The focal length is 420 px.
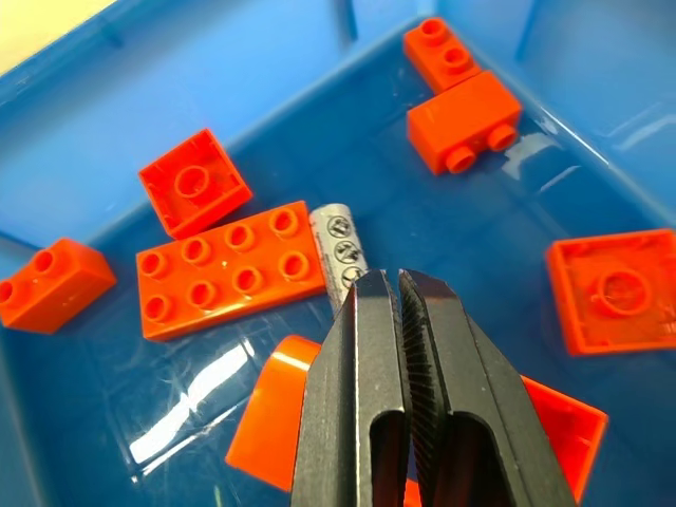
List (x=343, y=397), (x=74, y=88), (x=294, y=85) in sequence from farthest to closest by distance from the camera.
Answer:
(x=294, y=85) → (x=74, y=88) → (x=343, y=397)

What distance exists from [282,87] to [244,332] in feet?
0.300

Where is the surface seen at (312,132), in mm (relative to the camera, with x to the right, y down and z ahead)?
(-8, -46, 159)

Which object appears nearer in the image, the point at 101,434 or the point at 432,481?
the point at 432,481

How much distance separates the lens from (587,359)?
117mm

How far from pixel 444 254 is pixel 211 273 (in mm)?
76

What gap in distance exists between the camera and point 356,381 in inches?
2.52

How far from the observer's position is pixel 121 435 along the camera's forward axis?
0.136 m

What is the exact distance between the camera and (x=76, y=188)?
0.140 metres

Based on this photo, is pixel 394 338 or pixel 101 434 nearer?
pixel 394 338

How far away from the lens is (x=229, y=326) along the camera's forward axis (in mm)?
139

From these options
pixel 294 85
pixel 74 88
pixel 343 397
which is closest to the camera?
pixel 343 397

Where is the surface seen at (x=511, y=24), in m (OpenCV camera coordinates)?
(0.058, -0.074, 0.133)

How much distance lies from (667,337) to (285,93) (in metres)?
0.144

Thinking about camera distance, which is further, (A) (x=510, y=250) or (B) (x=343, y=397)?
(A) (x=510, y=250)

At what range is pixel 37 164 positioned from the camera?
0.129 m

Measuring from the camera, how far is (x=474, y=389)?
0.202 feet

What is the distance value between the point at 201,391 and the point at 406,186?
0.097 metres

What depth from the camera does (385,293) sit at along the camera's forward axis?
8.2 centimetres

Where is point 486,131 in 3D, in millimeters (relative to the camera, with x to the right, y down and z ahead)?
(50, -40, 136)

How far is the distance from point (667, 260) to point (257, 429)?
12.0 centimetres

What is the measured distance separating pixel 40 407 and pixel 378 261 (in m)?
0.128

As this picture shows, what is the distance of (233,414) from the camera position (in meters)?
0.131
